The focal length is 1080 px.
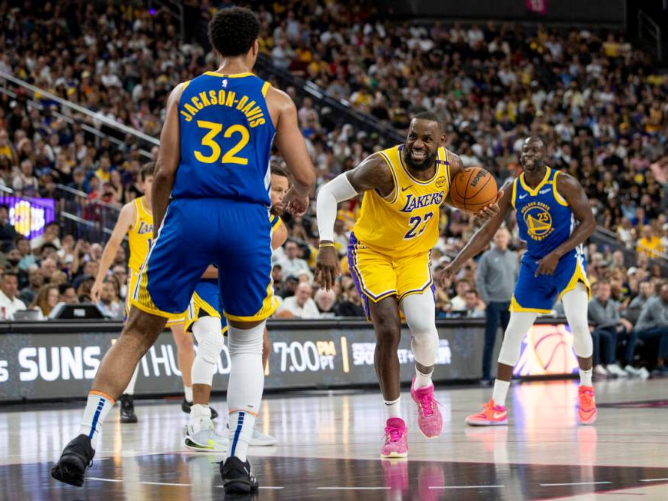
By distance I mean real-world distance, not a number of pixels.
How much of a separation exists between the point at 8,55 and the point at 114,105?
7.24ft

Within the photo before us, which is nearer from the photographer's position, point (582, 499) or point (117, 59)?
point (582, 499)

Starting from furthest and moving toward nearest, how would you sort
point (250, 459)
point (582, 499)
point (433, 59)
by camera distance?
point (433, 59), point (250, 459), point (582, 499)

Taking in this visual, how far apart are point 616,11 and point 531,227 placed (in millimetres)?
25974

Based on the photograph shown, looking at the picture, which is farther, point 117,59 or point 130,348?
point 117,59

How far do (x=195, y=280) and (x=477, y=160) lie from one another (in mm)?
20018

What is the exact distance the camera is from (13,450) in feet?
23.5

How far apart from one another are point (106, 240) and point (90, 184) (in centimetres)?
140

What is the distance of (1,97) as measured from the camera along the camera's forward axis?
18844 mm

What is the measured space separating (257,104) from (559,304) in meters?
13.8

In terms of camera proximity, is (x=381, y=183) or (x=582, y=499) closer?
(x=582, y=499)

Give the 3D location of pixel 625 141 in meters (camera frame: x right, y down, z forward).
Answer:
(7.34, -2.74, 27.21)

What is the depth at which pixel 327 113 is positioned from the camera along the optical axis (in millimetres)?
24017

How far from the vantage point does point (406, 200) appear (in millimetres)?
6962

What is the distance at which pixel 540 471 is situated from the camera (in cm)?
553

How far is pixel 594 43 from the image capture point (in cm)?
3130

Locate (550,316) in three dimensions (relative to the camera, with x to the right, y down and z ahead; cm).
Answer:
(339, 104, 1690)

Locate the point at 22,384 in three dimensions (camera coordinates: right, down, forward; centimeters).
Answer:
(-341, 147, 1186)

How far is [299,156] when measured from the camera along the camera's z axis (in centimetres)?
522

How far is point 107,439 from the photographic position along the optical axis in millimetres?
7900

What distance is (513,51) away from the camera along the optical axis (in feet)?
98.9

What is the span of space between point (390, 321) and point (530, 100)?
21.8 meters

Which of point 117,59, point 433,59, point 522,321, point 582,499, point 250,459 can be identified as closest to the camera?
point 582,499
